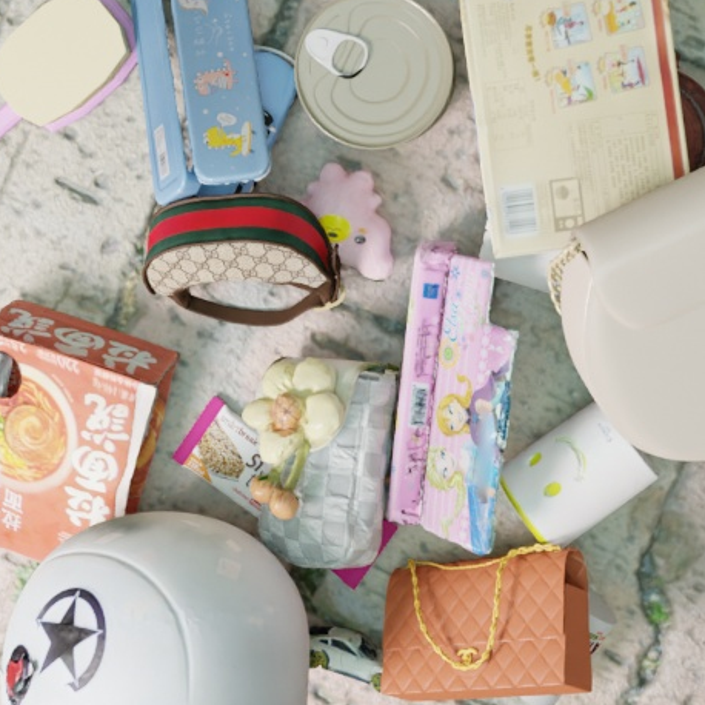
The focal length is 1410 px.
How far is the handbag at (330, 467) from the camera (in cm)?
114.8
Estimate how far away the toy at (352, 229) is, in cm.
118.3
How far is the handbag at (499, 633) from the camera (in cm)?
113.4
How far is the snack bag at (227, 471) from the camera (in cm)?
122.1
